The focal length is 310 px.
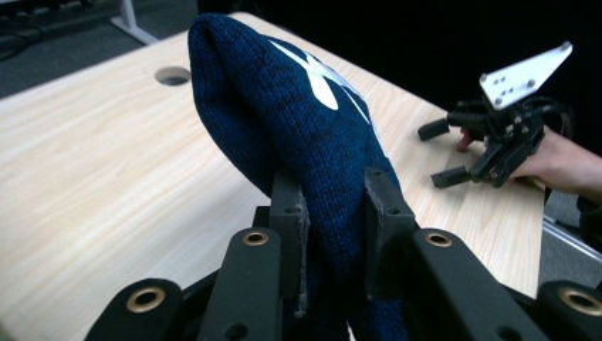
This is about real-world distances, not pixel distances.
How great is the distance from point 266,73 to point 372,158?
0.06 m

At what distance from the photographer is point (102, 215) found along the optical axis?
28.5 cm

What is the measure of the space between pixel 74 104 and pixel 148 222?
0.20 meters

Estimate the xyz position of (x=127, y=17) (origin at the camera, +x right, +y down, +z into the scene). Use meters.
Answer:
(-0.927, -0.815, 1.628)

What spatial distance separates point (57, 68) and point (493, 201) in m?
1.78

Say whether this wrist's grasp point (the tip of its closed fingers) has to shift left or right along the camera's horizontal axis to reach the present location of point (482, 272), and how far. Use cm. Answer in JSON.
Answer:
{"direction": "right", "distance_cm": 2.6}

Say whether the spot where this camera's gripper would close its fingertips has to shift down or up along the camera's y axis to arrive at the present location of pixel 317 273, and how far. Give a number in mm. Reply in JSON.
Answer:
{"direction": "down", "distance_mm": 24}

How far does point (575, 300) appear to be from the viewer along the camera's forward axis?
5.8cm

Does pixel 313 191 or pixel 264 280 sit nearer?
pixel 264 280

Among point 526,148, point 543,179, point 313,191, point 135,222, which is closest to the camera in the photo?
point 313,191

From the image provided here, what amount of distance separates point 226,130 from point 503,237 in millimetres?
372

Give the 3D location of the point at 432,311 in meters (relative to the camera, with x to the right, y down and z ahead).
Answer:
(0.026, 0.028, 0.062)

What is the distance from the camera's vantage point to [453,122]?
1.371ft

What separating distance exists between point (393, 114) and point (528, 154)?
186 millimetres

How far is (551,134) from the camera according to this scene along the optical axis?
0.36 m

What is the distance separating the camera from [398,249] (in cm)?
8.0

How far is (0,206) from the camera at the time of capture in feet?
0.90

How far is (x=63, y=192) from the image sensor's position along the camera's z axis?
11.51 inches

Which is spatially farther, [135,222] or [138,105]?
[138,105]

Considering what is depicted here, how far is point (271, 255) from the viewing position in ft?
0.21

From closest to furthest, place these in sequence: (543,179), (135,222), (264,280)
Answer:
(264,280) < (135,222) < (543,179)

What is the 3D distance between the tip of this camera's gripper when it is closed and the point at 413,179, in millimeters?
311

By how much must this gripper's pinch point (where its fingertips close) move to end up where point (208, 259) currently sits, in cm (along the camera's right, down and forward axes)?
(-9.3, 7.2, 16.3)

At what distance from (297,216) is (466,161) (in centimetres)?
42.9

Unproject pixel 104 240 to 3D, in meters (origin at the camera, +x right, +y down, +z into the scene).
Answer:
(-0.174, 0.062, 0.270)

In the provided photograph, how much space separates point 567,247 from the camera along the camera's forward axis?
4.471 feet
